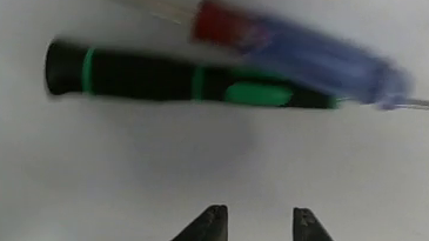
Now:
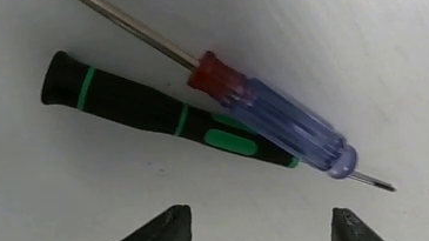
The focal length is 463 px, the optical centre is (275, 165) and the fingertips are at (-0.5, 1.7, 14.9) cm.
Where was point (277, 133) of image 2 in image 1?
[307, 72]
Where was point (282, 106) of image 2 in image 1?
[308, 39]
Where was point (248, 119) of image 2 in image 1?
[271, 63]
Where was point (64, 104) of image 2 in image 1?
[74, 93]
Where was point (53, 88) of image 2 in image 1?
[58, 79]
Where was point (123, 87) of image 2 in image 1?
[127, 60]
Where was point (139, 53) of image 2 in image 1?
[136, 19]
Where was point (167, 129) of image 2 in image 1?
[185, 96]
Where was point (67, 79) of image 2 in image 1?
[68, 66]
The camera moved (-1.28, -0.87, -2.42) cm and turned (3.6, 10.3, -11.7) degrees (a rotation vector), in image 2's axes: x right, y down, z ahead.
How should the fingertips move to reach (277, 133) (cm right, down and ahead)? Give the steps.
Same point in image 1: (307, 72)
Lens distortion: small
Corrected for the turn = (307, 72) rotated by (-3.6, -10.3, 11.7) degrees = (239, 102)
Parallax in x = 239 - 277 = -38 px
Pixels from centre = 239 - 275 = -36 px
Depth = (focal length * move right - pixels from centre * move ahead) / parallax = (463 * (-1.28) - (-36) * (-2.42)) / (-38) = (-592.64 - 87.12) / (-38) = -679.76 / (-38) = 17.9 cm
Right of the camera = (x - centre x) * depth / focal length = (277 - 275) * 17.9 / 463 = 0.1 cm
Down from the camera = (y - centre y) * depth / focal length = (133 - 165) * 17.9 / 463 = -1.2 cm
Offset = (right, down, depth) - fingertips = (0.1, -1.2, 17.9) - (-0.5, 1.7, 14.9) = (0.6, -2.9, 3.0) cm
Is that point where the fingertips would close? no
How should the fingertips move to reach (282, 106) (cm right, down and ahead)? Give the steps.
Same point in image 1: (308, 39)
Lens distortion: small
Corrected for the turn = (308, 39) rotated by (-3.6, -10.3, 11.7) degrees = (247, 70)
Parallax in y = 70 - 106 = -36 px
Pixels from centre = 70 - 165 = -95 px
Depth = (focal length * move down - pixels from centre * move ahead) / parallax = (463 * (-0.87) - (-95) * (-2.42)) / (-36) = (-402.81 - 229.9) / (-36) = -632.71 / (-36) = 17.6 cm
Right of the camera = (x - centre x) * depth / focal length = (282 - 275) * 17.6 / 463 = 0.3 cm
Down from the camera = (y - centre y) * depth / focal length = (106 - 165) * 17.6 / 463 = -2.2 cm
Offset = (right, down, depth) - fingertips = (0.3, -2.2, 17.6) - (-0.5, 1.7, 14.9) = (0.8, -3.9, 2.7) cm
Is that point where the fingertips would close? no
